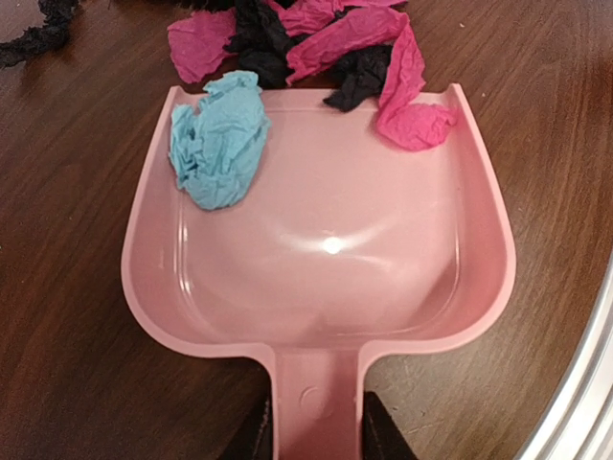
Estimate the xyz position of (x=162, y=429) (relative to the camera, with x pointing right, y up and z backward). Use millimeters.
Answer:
(-66, -82, -112)

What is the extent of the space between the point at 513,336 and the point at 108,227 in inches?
7.69

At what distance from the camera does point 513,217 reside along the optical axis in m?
0.137

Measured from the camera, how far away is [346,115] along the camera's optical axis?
5.59 inches

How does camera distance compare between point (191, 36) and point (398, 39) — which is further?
point (191, 36)

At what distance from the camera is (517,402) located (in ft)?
0.384

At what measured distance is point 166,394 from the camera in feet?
0.381

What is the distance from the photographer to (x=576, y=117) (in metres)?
0.153

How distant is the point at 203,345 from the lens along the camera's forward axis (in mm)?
86

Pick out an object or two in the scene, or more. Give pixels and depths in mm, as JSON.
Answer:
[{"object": "light blue scrap", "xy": [220, 138], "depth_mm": 123}, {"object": "pink dustpan", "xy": [325, 248], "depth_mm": 128}]

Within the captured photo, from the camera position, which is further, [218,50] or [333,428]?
[218,50]

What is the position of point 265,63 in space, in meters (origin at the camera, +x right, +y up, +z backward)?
(-0.024, 0.086, -0.141)

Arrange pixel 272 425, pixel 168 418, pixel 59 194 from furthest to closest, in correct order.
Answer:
1. pixel 59 194
2. pixel 168 418
3. pixel 272 425

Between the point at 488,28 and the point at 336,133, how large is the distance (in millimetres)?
149

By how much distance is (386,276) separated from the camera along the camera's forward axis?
12.5 cm

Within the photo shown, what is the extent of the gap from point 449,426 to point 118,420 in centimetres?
14.8

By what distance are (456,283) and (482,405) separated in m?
0.059

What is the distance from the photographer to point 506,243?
0.319 ft
